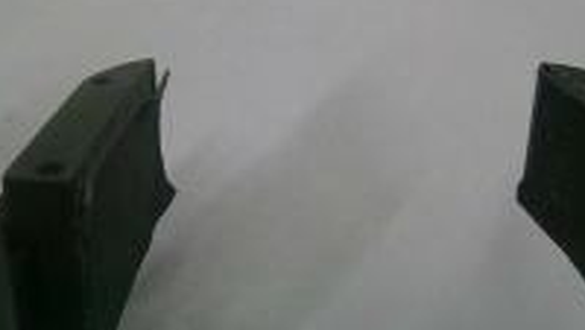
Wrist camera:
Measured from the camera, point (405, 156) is 14.0 cm away.
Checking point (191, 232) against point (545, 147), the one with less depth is point (545, 147).
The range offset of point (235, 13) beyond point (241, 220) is 2.0 cm.
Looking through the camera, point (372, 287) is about 12.6 cm away.
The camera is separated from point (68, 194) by 6.6 cm.
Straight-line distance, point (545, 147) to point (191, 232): 6.4 cm.
